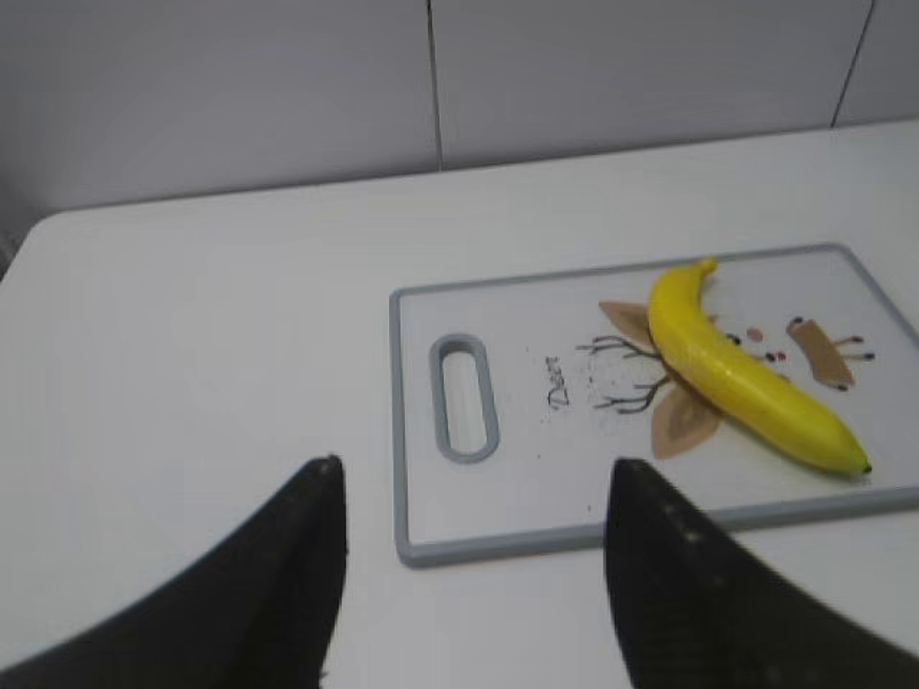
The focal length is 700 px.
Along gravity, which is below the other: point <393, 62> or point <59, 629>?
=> point <59, 629>
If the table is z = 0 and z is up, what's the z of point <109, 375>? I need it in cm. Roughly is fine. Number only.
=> 0
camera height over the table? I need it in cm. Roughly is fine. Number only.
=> 37
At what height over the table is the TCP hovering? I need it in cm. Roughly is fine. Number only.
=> 26
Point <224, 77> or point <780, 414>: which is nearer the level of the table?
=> point <780, 414>
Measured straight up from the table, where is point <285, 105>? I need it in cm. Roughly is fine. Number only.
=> 8
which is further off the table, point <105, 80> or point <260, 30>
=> point <260, 30>
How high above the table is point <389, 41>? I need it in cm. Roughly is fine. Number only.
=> 13
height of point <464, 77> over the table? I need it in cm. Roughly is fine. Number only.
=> 9
